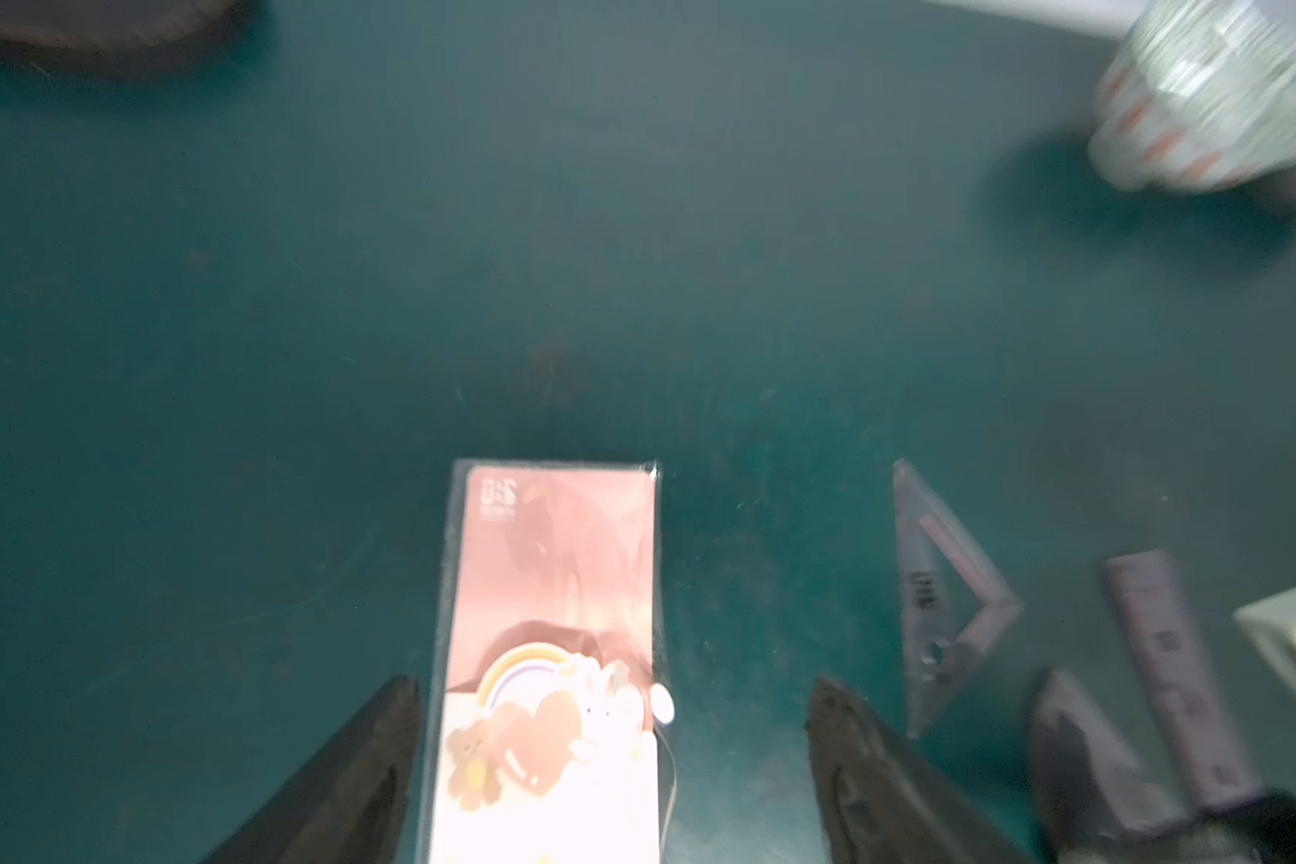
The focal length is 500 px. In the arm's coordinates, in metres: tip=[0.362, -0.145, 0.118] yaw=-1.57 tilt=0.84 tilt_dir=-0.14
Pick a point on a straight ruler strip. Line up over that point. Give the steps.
Straight ruler strip: pixel (1173, 678)
Going straight down, the gripper lands at: (576, 676)
Offset right in the image: about 0.274 m
Offset up in the image: about -0.005 m
Image right, in the arm's axes = (cos(yaw), sin(yaw)) = (cos(-1.57), sin(-1.57)) = (0.001, -1.000)
Image up, in the arm's axes = (-sin(yaw), cos(yaw)) = (1.000, 0.001)
Move = offset right * image right + offset up * image up = 0.274 * (0.001, -1.000) + (-0.005) * (1.000, 0.001) = (-0.005, -0.274) m
Goal = tip + move = (0.362, -0.145) + (-0.005, -0.274) = (0.357, -0.419) m
Length of the move = sqrt((-0.005)^2 + (-0.274)^2) = 0.274 m
Lined up to begin with (within 0.02 m)? 0.274 >= 0.02, so no
